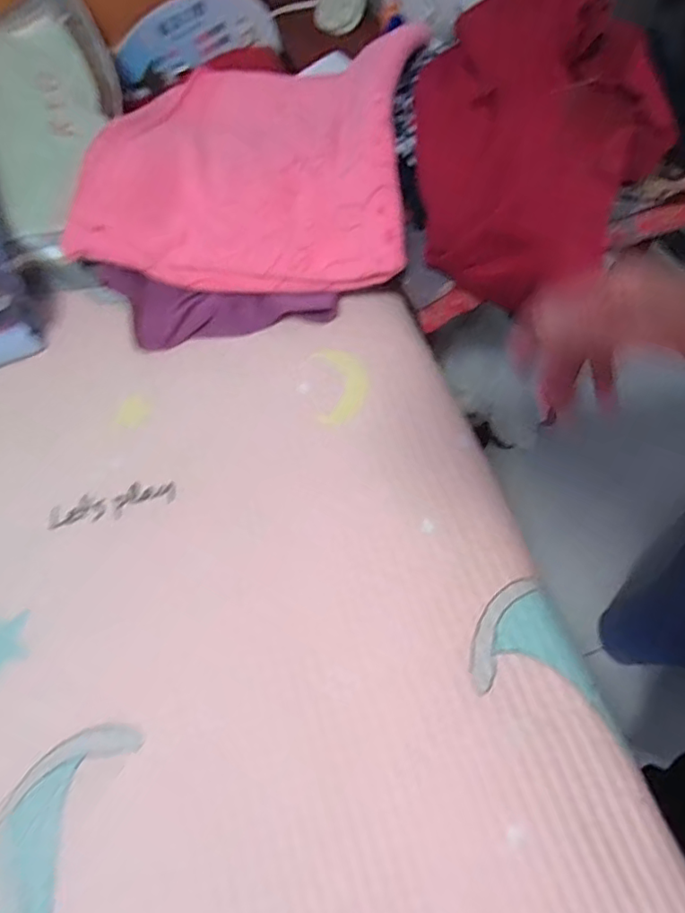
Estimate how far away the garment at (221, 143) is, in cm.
56.5
